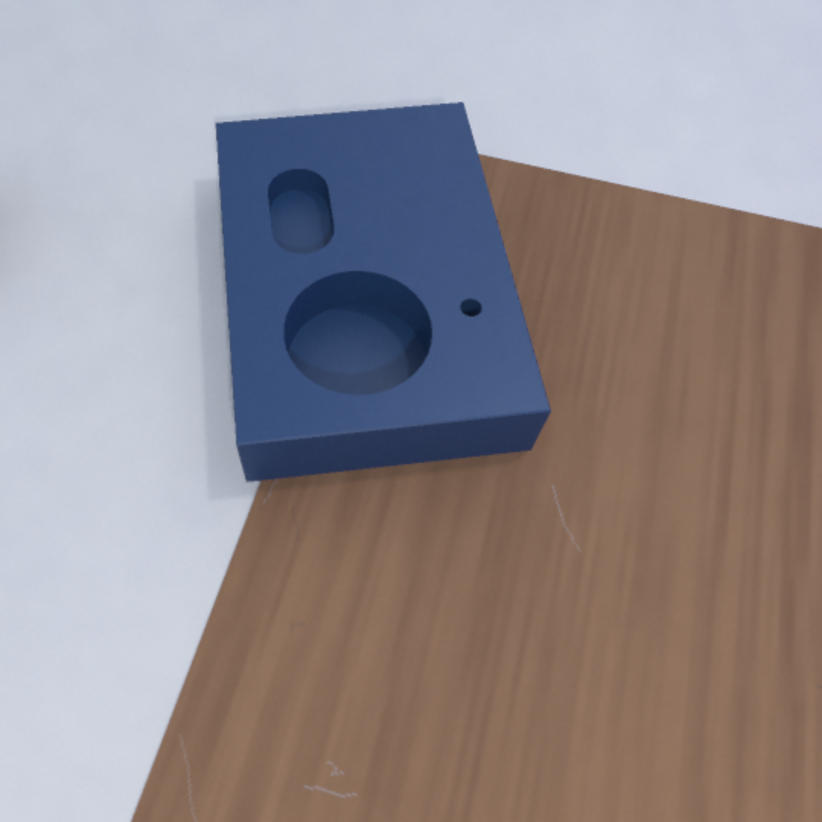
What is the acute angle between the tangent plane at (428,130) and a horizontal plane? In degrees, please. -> ~0 degrees
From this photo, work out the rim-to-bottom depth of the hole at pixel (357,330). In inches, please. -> ~0.7 inches
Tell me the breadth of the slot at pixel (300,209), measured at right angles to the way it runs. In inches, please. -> ~0.8 inches
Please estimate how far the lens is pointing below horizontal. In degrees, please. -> ~61 degrees
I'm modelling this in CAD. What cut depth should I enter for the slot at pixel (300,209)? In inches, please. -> ~0.4 inches
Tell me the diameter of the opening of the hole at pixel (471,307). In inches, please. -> ~0.3 inches
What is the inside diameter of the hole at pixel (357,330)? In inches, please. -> ~1.8 inches
